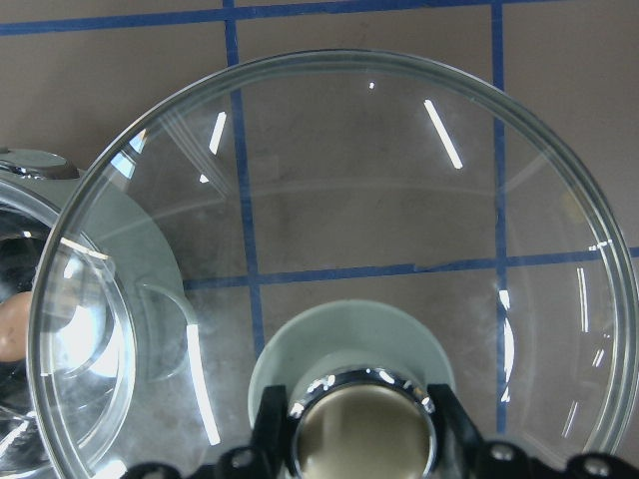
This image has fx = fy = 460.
Operator: So how far away from us is the pot at pixel (399,200) in this picture?
Robot: 16.8 in
Operator: Quick one: depth of pixel (191,50)?
Robot: 15.9 in
Operator: What's the depth to pixel (495,25)?
Robot: 16.0 in
Operator: At what distance from the camera does pixel (470,425) appear?
Robot: 4.9 in
Operator: How far into the scene is pixel (133,372), counting from the camera?
Robot: 13.2 in
Operator: For this image, determine the depth of pixel (38,62).
Robot: 15.8 in
Operator: I'd like the distance from the camera to pixel (502,381).
Robot: 17.8 in
Operator: From this vantage point, how far off is pixel (529,235)?
Robot: 17.0 in
